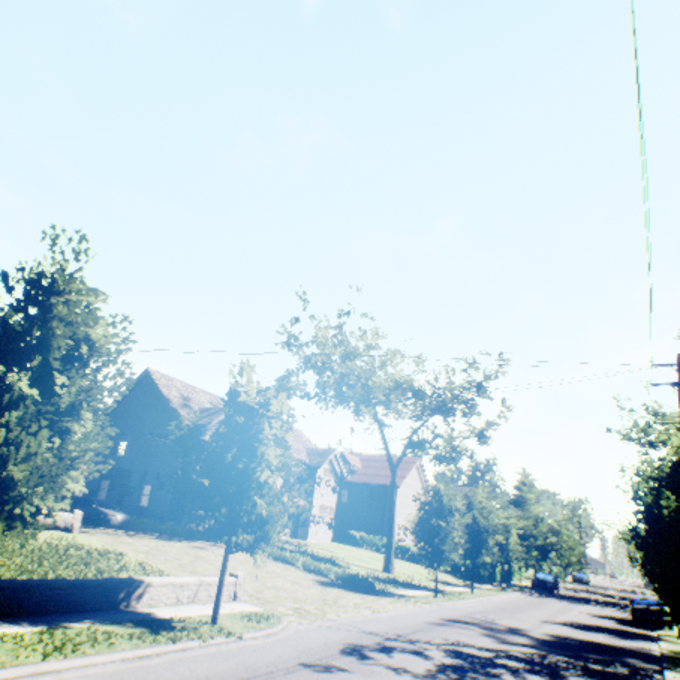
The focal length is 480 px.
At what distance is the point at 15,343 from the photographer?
8525 millimetres

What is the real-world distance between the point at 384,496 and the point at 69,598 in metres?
45.4

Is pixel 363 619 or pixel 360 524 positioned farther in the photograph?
pixel 360 524

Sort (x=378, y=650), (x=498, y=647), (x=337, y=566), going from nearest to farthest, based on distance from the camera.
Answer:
(x=378, y=650) < (x=498, y=647) < (x=337, y=566)

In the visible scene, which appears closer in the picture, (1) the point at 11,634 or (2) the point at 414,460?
(1) the point at 11,634

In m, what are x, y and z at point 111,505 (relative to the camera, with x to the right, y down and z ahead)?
(-14.71, 10.77, 28.94)

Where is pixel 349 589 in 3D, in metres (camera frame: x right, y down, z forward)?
(0.47, 12.79, 23.06)

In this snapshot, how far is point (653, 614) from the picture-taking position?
26360mm

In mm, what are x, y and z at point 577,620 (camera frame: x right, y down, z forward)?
(12878, 15431, 25208)

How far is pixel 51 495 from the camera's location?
311 inches

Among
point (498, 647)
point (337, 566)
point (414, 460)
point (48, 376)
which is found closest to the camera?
point (48, 376)

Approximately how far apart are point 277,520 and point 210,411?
75.6 feet

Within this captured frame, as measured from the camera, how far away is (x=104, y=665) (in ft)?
26.0

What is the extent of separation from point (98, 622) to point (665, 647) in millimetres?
22658

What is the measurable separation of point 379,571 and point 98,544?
1983 centimetres

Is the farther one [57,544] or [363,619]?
[57,544]

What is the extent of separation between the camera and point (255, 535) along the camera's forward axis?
12.2m

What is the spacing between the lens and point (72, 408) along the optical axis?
821cm

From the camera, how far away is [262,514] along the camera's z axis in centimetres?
1251

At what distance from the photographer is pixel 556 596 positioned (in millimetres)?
39499

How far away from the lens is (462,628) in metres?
17.4

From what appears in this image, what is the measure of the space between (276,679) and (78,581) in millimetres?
5943

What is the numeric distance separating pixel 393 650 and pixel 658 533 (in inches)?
283
